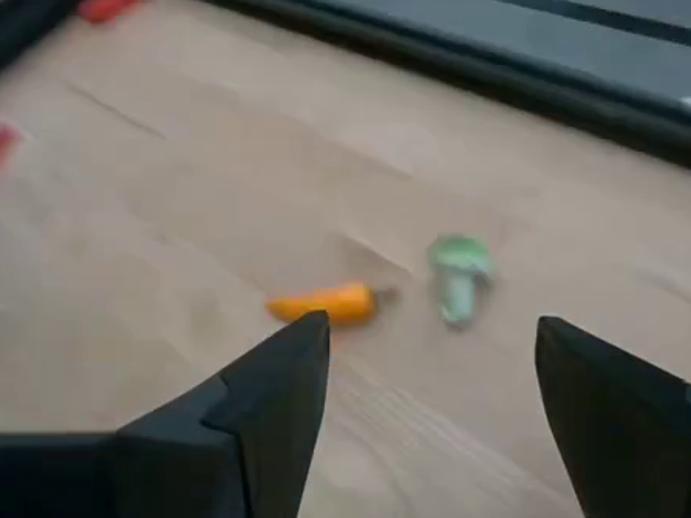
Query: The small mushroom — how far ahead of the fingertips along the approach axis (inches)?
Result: 5.0 inches
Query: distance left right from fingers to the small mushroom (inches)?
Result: right: 0.8 inches
